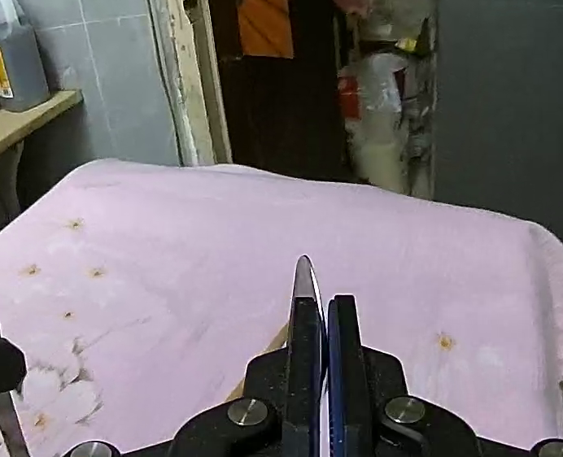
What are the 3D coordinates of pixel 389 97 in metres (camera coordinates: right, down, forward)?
(0.338, -0.412, 1.515)

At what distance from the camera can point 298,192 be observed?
0.437 metres

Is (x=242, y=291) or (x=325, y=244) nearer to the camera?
(x=242, y=291)

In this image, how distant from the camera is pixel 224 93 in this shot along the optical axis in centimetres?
80.6

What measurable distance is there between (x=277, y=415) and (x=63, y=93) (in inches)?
34.34

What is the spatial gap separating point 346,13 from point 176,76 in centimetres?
101.6

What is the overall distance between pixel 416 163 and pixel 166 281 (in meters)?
1.466

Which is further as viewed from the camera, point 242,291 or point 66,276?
point 66,276

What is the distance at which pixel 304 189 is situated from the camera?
1.438 ft

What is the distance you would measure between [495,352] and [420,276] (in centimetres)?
8.5

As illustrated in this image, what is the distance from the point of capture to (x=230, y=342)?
0.317 metres

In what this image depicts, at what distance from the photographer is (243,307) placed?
0.341 m

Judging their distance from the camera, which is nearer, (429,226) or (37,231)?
(429,226)

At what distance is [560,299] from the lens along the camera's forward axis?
0.376 metres

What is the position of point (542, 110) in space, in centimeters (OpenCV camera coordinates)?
(53.0, -23.3, 90.2)

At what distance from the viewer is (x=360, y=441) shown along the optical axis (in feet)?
0.250

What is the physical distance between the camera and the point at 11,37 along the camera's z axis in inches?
27.59

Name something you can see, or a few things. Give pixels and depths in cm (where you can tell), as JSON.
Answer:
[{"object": "spoon", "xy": [306, 275]}, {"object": "pink floral cloth", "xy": [179, 255], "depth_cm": 39.1}, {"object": "flat metal strip", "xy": [15, 428]}]
